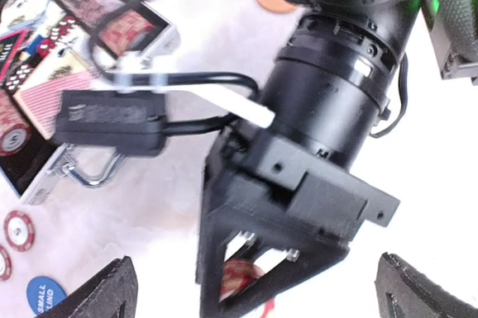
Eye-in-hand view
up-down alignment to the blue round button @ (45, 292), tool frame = 5.1 in down
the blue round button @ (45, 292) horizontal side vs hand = Left
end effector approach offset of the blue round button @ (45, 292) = 1.8 in
